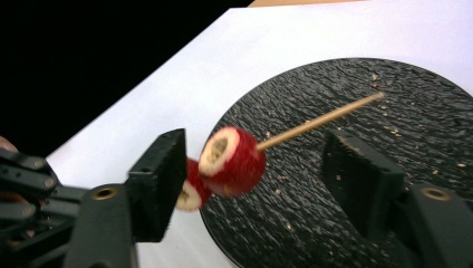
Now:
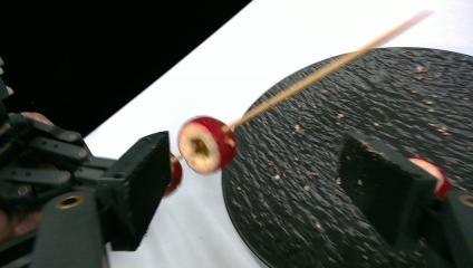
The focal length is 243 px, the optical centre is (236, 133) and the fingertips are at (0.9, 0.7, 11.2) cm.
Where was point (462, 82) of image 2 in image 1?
[409, 88]
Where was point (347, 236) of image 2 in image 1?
[315, 234]
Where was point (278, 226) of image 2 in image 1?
[251, 229]
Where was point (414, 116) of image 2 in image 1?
[371, 120]
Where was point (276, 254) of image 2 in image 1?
[249, 256]
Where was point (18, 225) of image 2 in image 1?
out of view
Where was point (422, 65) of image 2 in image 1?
[376, 74]
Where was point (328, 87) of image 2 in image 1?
[296, 95]
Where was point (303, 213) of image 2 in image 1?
[275, 216]
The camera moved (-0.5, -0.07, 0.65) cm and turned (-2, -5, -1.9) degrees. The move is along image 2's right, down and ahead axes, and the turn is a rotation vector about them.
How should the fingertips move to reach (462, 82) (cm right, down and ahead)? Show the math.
In image 1: (409, 88)
Lens distortion: small
With the camera's turn undone = (409, 88) rotated by (2, 5, 1.9) degrees = (446, 82)
Parallax in x = 446 - 462 = -16 px
Pixels from centre = 446 - 236 = 210 px
Depth = (focal length · move right - pixels from centre · move ahead) / parallax = (243 · (-0.5) - 210 · 0.65) / (-16) = (-121.5 - 136.5) / (-16) = -258 / (-16) = 16.1 cm
Right of the camera = (x - centre x) · depth / focal length = (462 - 236) · 16.1 / 243 = 15.0 cm
Down from the camera = (y - centre y) · depth / focal length = (82 - 133) · 16.1 / 243 = -3.4 cm
Offset = (right, down, depth) - fingertips = (15.0, -3.4, 16.1) - (0.9, 0.7, 11.2) = (14.1, -4.1, 4.9) cm
Would the fingertips close on that exact spot? no
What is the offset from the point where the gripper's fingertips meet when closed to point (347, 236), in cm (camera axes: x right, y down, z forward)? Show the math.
In image 1: (315, 234)
Lens distortion: small
With the camera's turn undone = (315, 234) rotated by (2, 5, 1.9) degrees = (334, 230)
Parallax in x = 334 - 347 = -13 px
Pixels from centre = 334 - 236 = 98 px
Depth = (focal length · move right - pixels from centre · move ahead) / parallax = (243 · (-0.5) - 98 · 0.65) / (-13) = (-121.5 - 63.7) / (-13) = -185.2 / (-13) = 14.2 cm
Right of the camera = (x - centre x) · depth / focal length = (347 - 236) · 14.2 / 243 = 6.5 cm
Down from the camera = (y - centre y) · depth / focal length = (236 - 133) · 14.2 / 243 = 6.0 cm
Offset = (right, down, depth) - fingertips = (6.5, 6.0, 14.2) - (0.9, 0.7, 11.2) = (5.6, 5.3, 3.0) cm
Would the fingertips close on that exact spot? no
